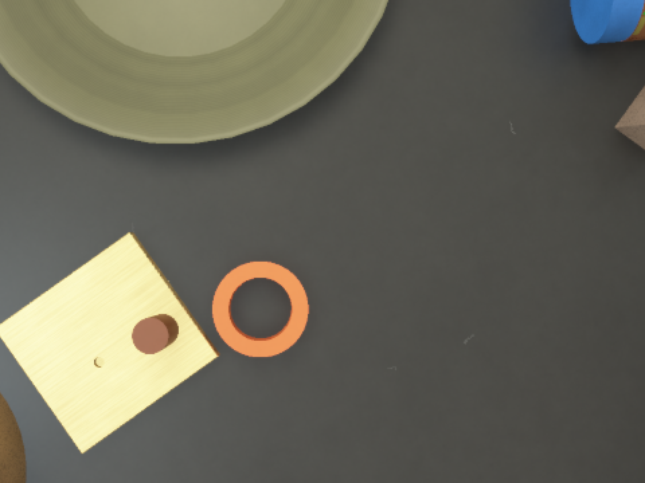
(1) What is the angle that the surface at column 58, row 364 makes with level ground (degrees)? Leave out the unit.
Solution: 0
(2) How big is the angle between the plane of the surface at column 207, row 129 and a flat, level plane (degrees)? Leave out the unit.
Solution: 22
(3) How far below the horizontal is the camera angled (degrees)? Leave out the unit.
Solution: 86
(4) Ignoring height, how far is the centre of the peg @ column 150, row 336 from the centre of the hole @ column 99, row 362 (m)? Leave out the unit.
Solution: 0.04
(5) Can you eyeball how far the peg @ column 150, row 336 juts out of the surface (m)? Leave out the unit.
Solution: 0.04
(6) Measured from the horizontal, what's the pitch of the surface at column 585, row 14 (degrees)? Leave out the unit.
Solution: 90
